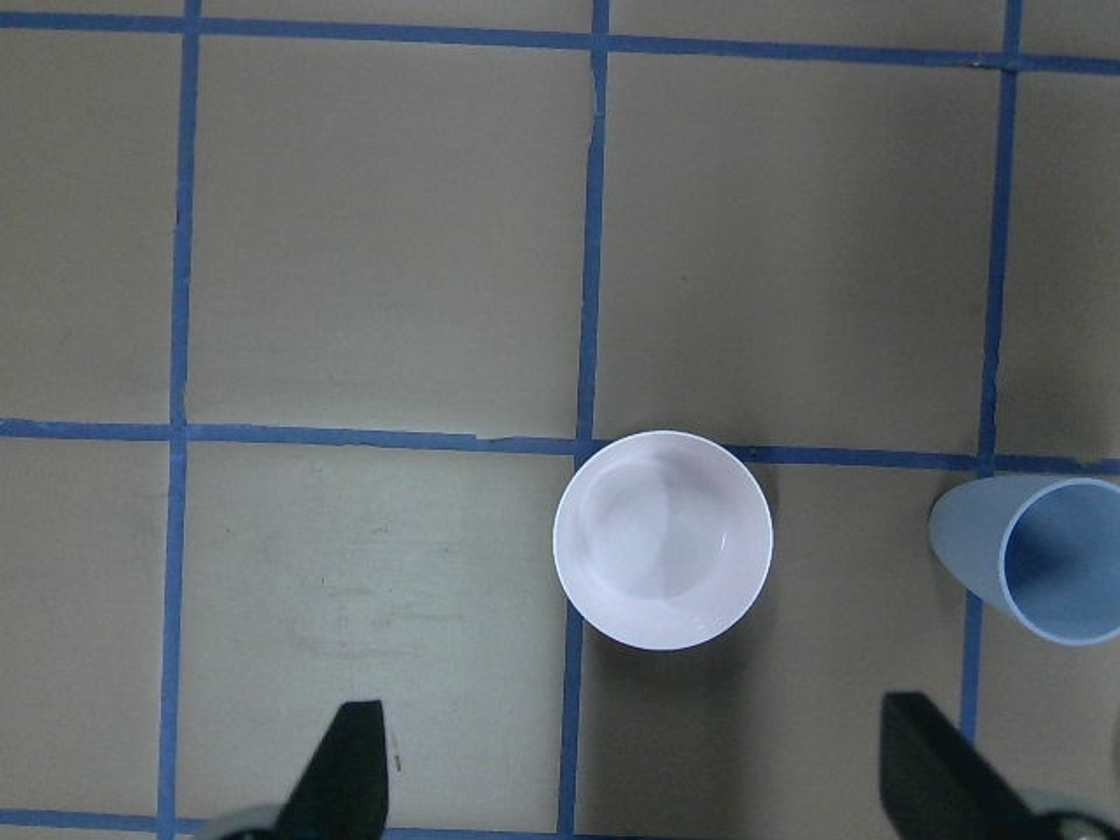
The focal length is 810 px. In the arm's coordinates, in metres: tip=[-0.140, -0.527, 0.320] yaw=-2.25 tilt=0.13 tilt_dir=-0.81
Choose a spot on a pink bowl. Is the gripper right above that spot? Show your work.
Pink bowl: at (660, 541)
Where the gripper would land: (582, 532)
Offset right in the picture ≈ 0.047 m
Offset up in the picture ≈ -0.007 m
Picture right, in the arm's axes = (cos(yaw), sin(yaw)) = (cos(-2.25), sin(-2.25)) = (-0.628, -0.778)
Picture up, in the arm's axes = (-sin(yaw), cos(yaw)) = (0.778, -0.628)
Move = offset right × picture right + offset up × picture up = 0.047 × (-0.628, -0.778) + (-0.007) × (0.778, -0.628) = (-0.035, -0.032) m
New position = tip + move = (-0.140, -0.527) + (-0.035, -0.032) = (-0.175, -0.559) m
Length of the move = √((-0.035)² + (-0.032)²) = 0.047 m
Lined up (within 0.02 m)? 0.047 ≥ 0.02, so no
